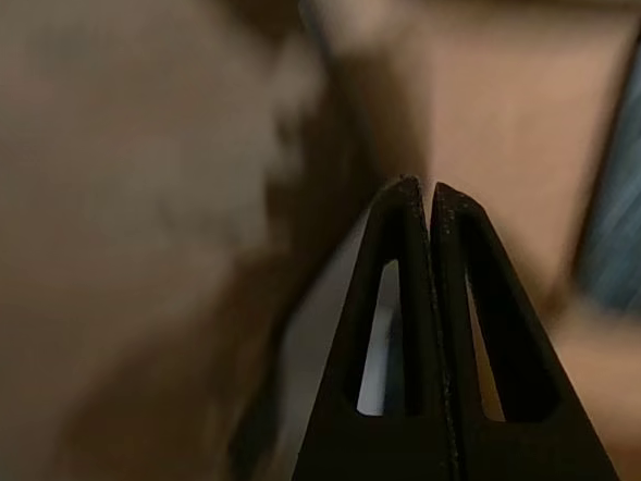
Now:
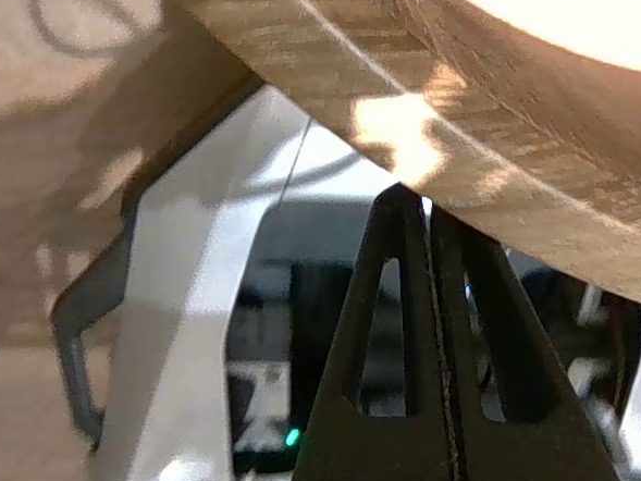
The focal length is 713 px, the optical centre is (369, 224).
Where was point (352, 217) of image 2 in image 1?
hidden
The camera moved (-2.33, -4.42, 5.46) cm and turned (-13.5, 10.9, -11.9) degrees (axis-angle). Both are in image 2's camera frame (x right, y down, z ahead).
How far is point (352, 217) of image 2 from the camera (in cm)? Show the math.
Match in image 1: hidden, so can't triangulate
Depth ≈ 54.2 cm
